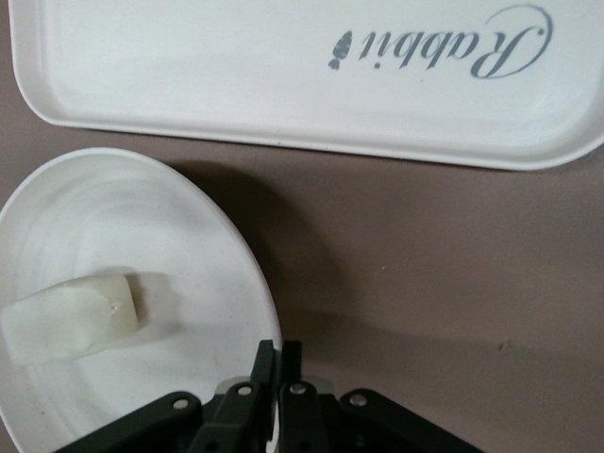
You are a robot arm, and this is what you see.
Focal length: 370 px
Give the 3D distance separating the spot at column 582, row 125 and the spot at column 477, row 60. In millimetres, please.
About 47 mm.
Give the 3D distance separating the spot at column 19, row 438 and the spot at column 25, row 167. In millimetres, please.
About 166 mm.
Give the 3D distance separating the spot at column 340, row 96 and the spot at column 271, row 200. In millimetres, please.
About 61 mm.
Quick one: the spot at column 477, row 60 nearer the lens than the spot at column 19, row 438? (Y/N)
Y.
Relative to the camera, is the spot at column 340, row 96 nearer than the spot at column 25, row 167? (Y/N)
Y.
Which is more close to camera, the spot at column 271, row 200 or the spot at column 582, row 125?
The spot at column 582, row 125.
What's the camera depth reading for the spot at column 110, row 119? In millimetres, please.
About 212 mm.
